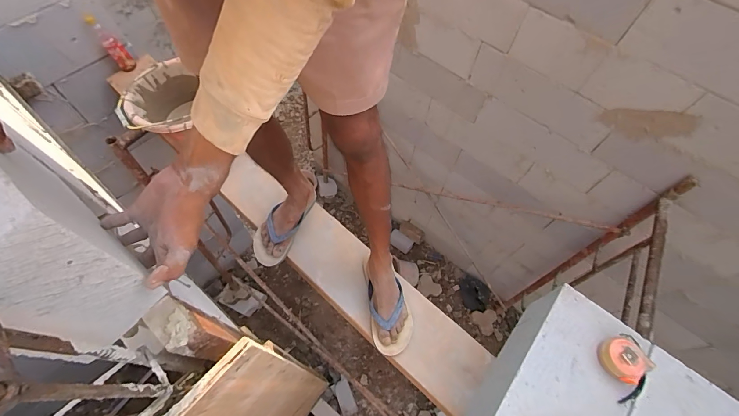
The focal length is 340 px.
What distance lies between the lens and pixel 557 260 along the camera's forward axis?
184.9 centimetres

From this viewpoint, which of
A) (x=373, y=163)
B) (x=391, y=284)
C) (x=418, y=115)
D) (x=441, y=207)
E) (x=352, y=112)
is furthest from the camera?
(x=441, y=207)

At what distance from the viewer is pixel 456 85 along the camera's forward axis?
5.235 ft

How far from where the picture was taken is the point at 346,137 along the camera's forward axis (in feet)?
1.912

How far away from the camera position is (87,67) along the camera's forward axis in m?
1.214

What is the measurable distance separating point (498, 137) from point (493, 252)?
876mm

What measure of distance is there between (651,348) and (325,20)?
85.0cm

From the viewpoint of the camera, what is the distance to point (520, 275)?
2112 millimetres

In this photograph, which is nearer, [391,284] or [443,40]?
[391,284]

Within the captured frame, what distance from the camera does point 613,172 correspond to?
1288mm

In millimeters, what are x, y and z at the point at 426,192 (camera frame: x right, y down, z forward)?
(366, -97, 2182)

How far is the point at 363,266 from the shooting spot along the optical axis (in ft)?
3.098

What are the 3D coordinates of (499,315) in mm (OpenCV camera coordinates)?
(893, 739, 2340)

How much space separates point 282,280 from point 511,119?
2024 millimetres

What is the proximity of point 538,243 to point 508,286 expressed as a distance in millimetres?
373

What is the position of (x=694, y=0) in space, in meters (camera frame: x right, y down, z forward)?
(0.846, -0.540, 0.887)

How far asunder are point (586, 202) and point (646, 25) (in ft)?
2.238

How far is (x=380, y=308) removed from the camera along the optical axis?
84.3cm

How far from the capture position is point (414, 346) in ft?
2.820

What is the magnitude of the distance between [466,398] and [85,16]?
1615 millimetres

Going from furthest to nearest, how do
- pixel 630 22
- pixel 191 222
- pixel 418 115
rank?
1. pixel 418 115
2. pixel 630 22
3. pixel 191 222

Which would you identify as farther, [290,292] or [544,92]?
[290,292]

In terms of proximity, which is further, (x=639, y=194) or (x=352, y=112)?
(x=639, y=194)
